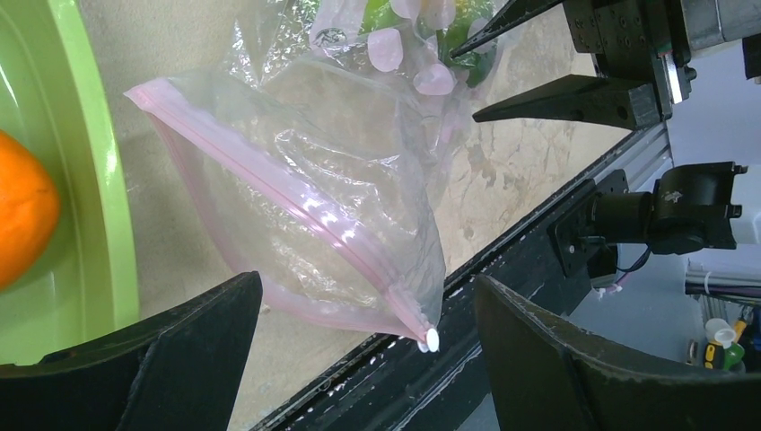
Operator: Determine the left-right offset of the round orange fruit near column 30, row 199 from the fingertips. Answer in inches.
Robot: Left 5.2 in
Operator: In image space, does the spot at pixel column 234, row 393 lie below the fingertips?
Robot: Yes
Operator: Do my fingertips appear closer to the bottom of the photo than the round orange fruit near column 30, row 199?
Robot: Yes
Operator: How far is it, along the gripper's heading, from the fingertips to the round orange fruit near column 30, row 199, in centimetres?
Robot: 2.5 cm
